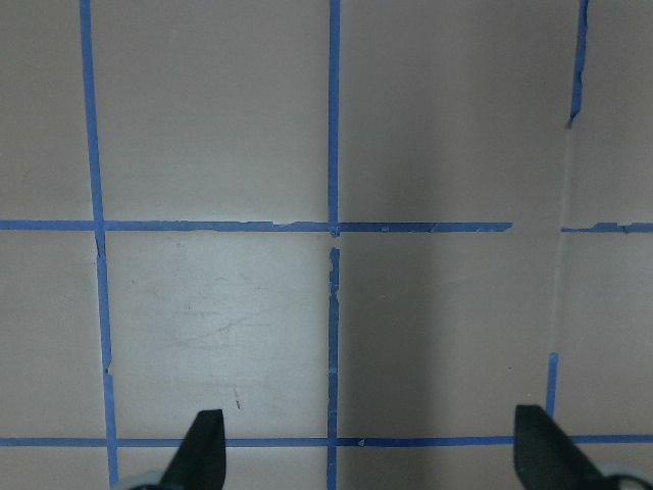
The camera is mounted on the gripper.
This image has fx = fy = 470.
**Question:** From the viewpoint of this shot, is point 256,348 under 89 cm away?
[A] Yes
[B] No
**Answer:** A

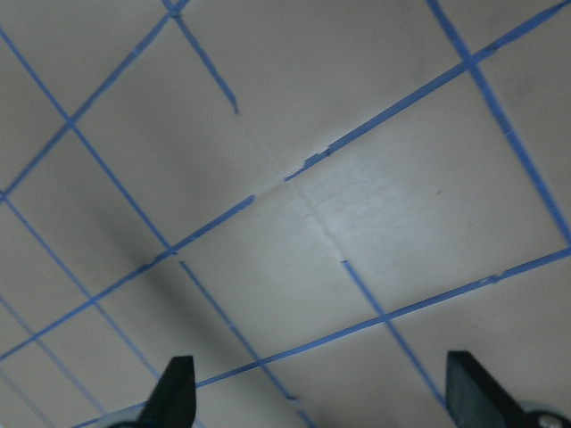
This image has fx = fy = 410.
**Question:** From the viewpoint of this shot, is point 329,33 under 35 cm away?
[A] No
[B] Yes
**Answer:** A

